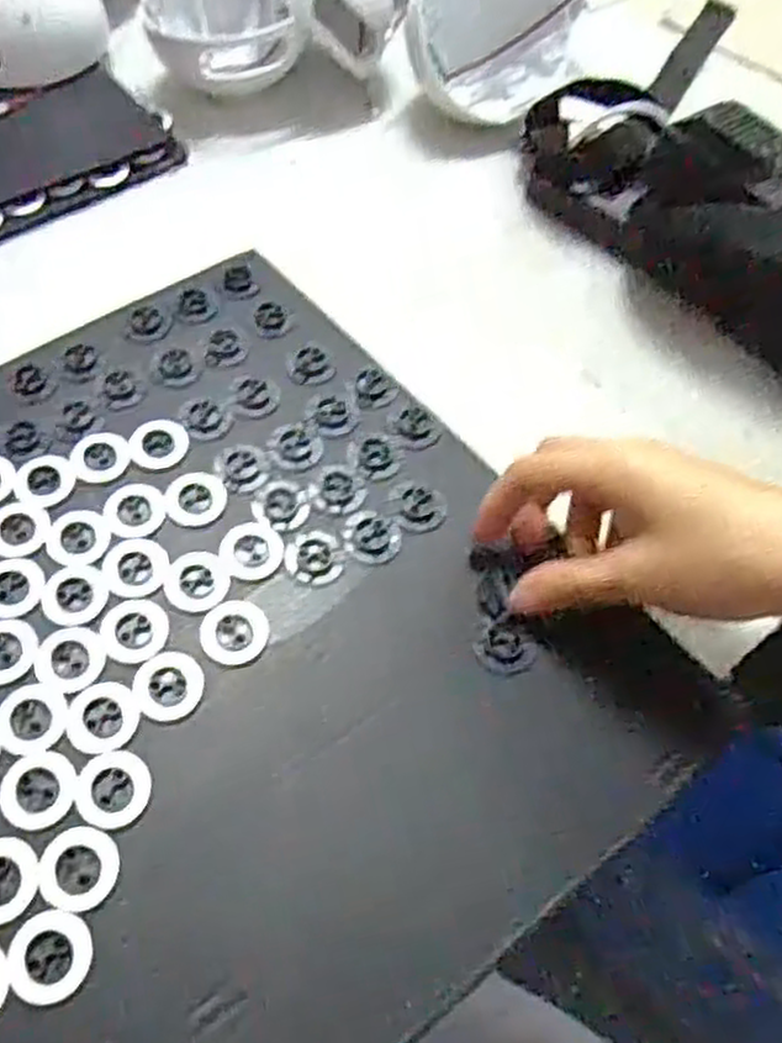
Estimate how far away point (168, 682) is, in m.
0.365
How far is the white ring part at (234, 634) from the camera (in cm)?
37.9
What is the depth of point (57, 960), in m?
0.309
